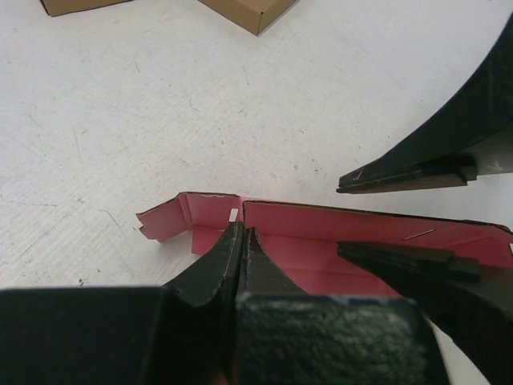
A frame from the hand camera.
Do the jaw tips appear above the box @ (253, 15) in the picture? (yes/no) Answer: No
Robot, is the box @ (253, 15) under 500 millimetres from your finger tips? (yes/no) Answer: Yes
